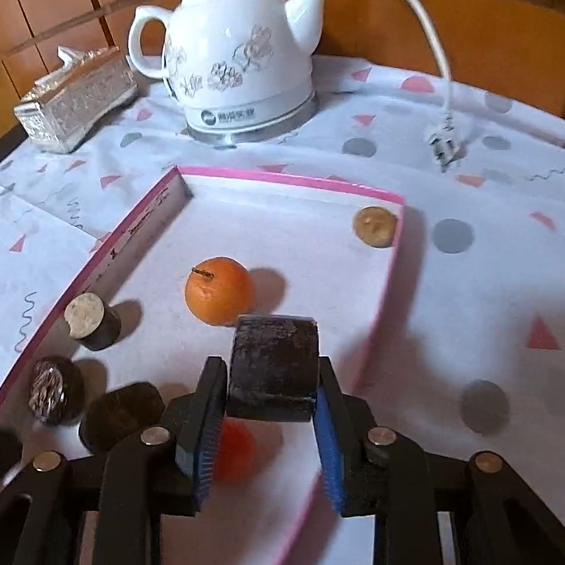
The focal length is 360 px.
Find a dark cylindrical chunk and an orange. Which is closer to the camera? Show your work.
Dark cylindrical chunk: pixel (273, 369), depth ≈ 10.6 cm
Orange: pixel (218, 298), depth ≈ 19.1 cm
Depths: 10.6 < 19.1
Answer: dark cylindrical chunk
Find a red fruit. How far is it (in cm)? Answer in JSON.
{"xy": [237, 445], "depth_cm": 14.6}
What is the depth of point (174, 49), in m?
0.30
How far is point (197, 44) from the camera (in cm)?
28.0
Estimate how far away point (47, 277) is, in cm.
28.2
